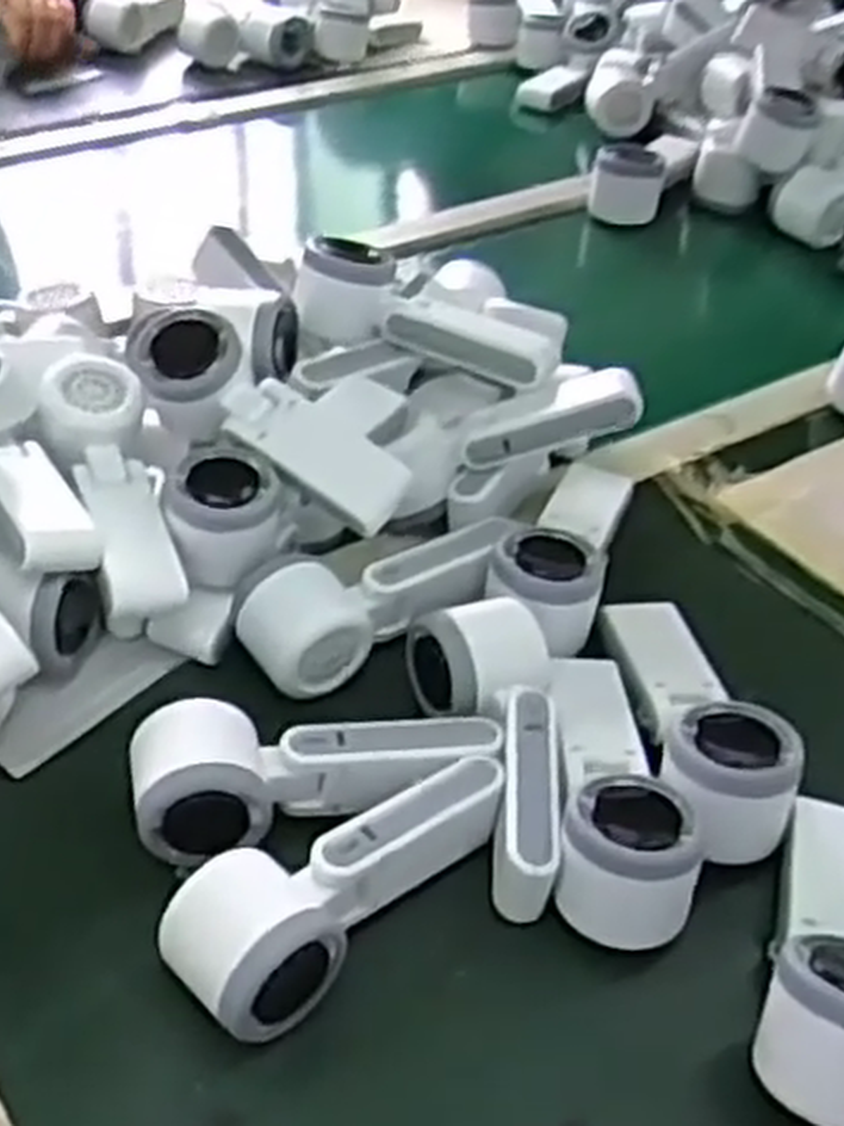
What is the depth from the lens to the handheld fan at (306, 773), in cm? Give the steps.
Opposite edges: (139, 838), (498, 723)
Physical span across the line of sight ~ 17.3 cm
Span in pixels = sqrt((498 - 139)**2 + (838 - 723)**2) = 377 px
Focal length ~ 1300 px
Depth = focal length * physical span / span in pixels = 1300 * 17.3 / 377 = 59.7 cm
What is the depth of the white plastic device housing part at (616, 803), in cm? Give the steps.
Opposite edges: (612, 662), (618, 950)
Physical span across the line of sight ~ 13.2 cm
Span in pixels = sqrt((618 - 612)**2 + (950 - 662)**2) = 288 px
Depth = focal length * physical span / span in pixels = 1300 * 13.2 / 288 = 59.6 cm
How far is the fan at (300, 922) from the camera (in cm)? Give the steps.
Opposite edges: (215, 1020), (490, 756)
Physical span across the line of sight ~ 16.0 cm
Span in pixels = sqrt((490 - 215)**2 + (1020 - 756)**2) = 381 px
Depth = focal length * physical span / span in pixels = 1300 * 16.0 / 381 = 54.6 cm
